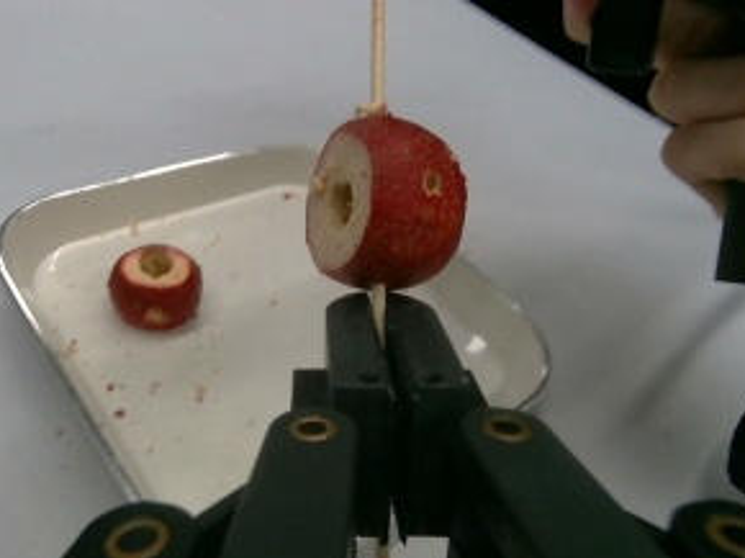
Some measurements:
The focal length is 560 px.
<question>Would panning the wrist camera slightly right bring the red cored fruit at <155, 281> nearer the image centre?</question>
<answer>no</answer>
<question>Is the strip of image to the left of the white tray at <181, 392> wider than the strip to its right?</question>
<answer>no</answer>
